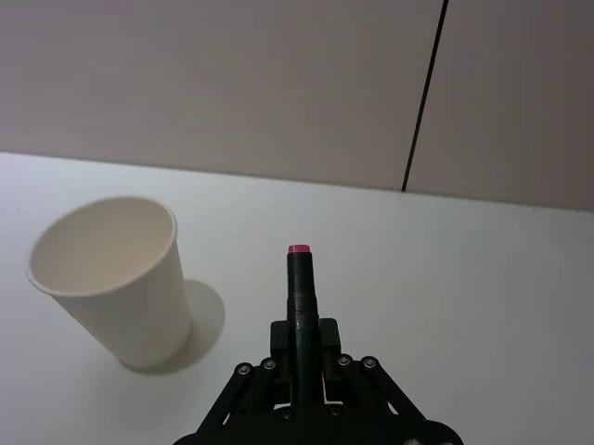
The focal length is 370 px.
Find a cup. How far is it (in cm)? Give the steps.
Pixel: (106, 260)
Endpoints: (65, 215), (191, 325)
Size in pixels = √((191 - 65)² + (325 - 215)²) = 167 px
Physical size ≈ 13.9 cm
Distance from the camera = focal length · physical size / size in pixels = 370 · 13.9 / 167 = 30.8 cm
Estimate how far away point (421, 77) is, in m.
0.42
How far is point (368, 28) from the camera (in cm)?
39.0
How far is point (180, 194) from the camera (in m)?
0.48
